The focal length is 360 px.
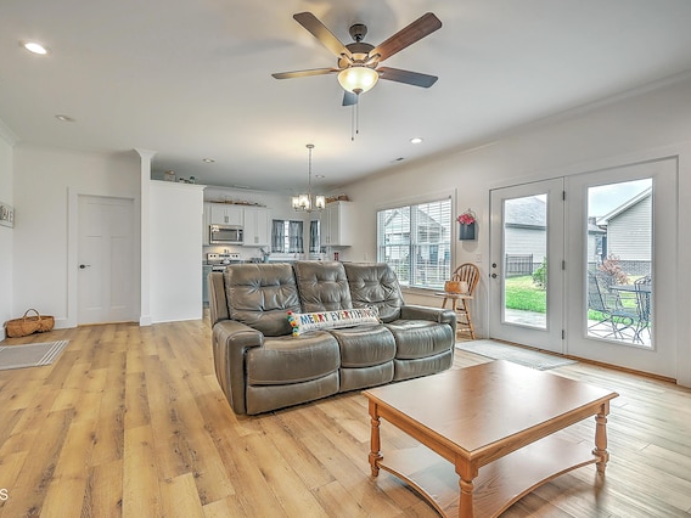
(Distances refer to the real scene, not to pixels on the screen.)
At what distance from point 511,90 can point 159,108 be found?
11.4 feet

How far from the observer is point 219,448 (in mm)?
2042

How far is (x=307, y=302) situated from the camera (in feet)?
10.7

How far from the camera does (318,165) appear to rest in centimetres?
612

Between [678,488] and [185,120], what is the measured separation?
488 cm

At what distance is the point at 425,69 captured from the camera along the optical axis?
9.71 ft

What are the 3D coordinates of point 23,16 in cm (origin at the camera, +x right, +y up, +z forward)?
(-207, 156, 223)

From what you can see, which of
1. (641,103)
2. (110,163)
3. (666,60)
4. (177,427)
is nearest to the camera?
(177,427)

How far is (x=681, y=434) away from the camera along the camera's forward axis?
7.48 feet

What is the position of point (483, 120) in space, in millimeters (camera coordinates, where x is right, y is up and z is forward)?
(1549, 1555, 4068)

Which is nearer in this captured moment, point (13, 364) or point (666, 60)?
point (666, 60)

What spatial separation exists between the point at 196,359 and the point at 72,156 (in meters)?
3.91

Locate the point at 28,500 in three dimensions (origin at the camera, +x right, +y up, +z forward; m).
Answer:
(-1.42, -1.08, 1.55)

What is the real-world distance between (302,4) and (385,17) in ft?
1.75

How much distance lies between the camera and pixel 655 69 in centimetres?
300

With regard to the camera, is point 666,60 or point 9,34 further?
point 666,60

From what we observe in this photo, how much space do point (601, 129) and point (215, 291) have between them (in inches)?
160

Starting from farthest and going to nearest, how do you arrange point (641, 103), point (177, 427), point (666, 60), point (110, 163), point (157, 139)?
point (110, 163) → point (157, 139) → point (641, 103) → point (666, 60) → point (177, 427)

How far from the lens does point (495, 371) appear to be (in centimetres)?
224

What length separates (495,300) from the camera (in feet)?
15.6

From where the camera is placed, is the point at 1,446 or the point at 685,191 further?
the point at 685,191

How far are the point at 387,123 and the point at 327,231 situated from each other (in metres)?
3.96

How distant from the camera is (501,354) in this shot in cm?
406
